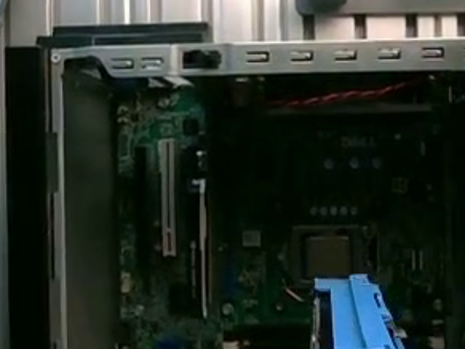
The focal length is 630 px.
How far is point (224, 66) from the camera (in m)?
0.318
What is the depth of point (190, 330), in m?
0.471
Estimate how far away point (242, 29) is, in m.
0.488
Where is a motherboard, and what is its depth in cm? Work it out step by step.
Location: (250, 199)
Endpoints: (121, 253), (447, 250)
Size in pixels = sqrt((447 - 121)**2 + (253 - 250)**2) = 326 px
Physical size ~ 24.4 cm
Distance = focal length * physical size / size in pixels = 630 * 24.4 / 326 = 47.2 cm
